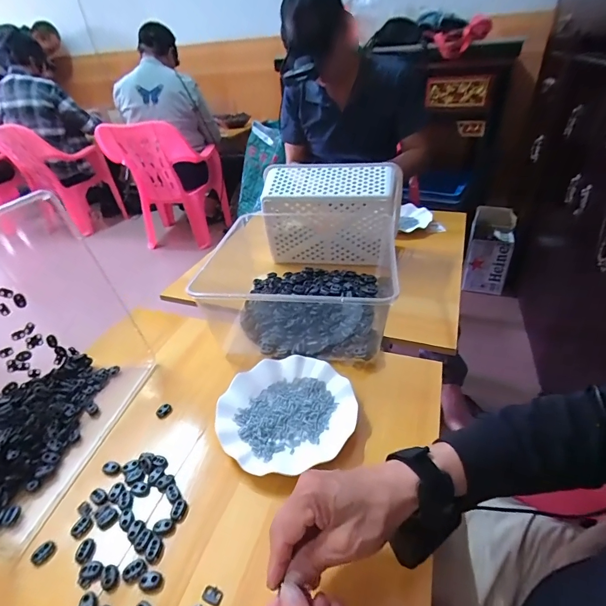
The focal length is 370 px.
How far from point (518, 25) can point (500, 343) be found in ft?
6.207

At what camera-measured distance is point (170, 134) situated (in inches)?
68.28

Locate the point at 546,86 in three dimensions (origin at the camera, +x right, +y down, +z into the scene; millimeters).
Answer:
(887, -791, 1333)

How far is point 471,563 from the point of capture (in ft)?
1.357

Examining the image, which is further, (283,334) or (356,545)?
(283,334)

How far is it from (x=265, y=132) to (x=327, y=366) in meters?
1.511

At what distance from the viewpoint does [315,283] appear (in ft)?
2.413

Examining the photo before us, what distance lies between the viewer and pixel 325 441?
1.512ft

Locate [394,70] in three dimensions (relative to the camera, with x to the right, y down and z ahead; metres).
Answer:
(0.350, -0.887, 1.393)

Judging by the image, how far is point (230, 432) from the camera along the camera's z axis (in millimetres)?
471

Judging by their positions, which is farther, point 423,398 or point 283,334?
point 283,334

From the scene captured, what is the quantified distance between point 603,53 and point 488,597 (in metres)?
1.431

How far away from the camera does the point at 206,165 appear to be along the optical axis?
6.669ft

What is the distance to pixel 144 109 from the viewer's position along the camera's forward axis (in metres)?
1.795

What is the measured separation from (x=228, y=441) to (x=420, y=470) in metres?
0.241

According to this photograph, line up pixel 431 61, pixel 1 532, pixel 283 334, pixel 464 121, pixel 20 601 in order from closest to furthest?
1. pixel 20 601
2. pixel 1 532
3. pixel 283 334
4. pixel 431 61
5. pixel 464 121

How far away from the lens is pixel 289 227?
0.786 metres

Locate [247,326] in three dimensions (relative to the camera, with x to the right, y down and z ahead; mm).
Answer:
(-98, 42, 646)

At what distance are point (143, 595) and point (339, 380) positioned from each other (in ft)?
1.039

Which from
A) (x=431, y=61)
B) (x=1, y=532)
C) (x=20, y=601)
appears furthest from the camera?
(x=431, y=61)

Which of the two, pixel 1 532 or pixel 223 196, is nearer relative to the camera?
pixel 1 532

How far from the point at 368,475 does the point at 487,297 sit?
4.788 feet

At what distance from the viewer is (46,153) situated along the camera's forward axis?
2.130 m
